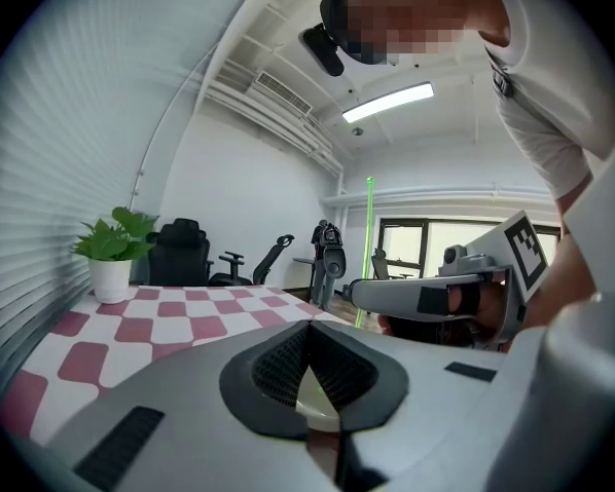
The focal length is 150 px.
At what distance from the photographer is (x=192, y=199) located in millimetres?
1684

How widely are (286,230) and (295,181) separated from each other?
0.97 m

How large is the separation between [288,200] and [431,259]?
279.5 centimetres

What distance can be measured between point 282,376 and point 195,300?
395mm

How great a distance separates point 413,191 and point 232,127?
9.591 feet

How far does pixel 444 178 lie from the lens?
6.367 ft

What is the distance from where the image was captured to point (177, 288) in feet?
1.26

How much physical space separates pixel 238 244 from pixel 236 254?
1.294ft

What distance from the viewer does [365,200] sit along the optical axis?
2728 mm

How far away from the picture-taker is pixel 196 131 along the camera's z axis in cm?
155.8

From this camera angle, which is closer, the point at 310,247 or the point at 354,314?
the point at 354,314

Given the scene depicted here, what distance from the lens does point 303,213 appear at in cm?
302.0

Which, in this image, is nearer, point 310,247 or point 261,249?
point 261,249

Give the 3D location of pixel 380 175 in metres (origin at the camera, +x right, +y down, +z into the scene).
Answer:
(1.450, -1.421, 2.766)

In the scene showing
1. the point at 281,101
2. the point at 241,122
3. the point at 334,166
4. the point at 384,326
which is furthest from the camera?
the point at 334,166

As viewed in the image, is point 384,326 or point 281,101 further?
point 281,101

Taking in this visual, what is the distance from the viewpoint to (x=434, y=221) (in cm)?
233.2

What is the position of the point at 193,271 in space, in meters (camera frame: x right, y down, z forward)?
(-0.875, 0.201, 1.035)

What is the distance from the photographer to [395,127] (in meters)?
2.16

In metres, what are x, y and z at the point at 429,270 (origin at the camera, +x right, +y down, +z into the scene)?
(2.161, 0.447, 2.317)

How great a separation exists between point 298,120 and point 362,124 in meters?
1.25

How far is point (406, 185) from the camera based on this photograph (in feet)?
7.87

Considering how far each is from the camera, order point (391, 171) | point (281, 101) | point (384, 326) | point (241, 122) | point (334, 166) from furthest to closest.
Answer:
point (334, 166), point (391, 171), point (241, 122), point (281, 101), point (384, 326)
